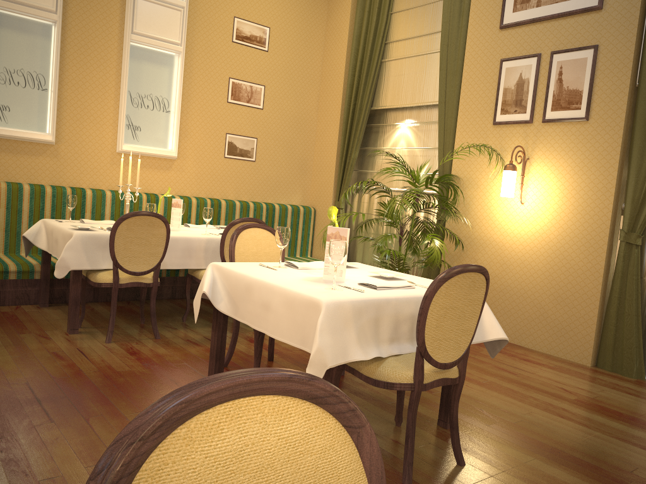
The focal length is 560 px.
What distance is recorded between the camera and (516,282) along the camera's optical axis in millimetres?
5128

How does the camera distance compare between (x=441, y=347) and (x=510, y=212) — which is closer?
(x=441, y=347)

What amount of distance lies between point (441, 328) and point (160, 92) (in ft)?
16.1

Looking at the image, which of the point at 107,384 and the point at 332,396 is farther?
the point at 107,384

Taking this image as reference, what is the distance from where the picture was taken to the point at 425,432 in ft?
9.61

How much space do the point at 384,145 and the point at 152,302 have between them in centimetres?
372

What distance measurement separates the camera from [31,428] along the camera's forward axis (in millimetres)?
2549

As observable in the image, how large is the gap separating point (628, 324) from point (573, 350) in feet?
1.66

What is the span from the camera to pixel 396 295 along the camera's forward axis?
2.61m

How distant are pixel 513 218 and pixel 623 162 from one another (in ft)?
3.36

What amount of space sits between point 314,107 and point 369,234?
75.4 inches

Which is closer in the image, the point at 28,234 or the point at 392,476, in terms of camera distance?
the point at 392,476

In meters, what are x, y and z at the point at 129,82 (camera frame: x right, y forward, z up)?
(-2.07, 5.98, 1.71)

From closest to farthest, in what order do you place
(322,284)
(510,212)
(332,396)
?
(332,396) → (322,284) → (510,212)

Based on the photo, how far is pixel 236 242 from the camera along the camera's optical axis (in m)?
3.63

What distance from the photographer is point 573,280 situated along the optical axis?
4.71m

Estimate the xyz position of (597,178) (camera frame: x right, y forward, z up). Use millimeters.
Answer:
(2246, 4573, 523)

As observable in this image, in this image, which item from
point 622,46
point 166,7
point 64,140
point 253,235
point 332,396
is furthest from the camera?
point 166,7

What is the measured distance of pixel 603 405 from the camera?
3.64m

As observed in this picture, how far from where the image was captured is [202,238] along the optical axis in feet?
15.1

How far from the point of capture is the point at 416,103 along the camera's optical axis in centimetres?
628

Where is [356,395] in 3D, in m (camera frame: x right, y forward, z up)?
(0.20, 3.38, -0.93)

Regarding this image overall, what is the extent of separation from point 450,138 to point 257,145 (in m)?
2.45
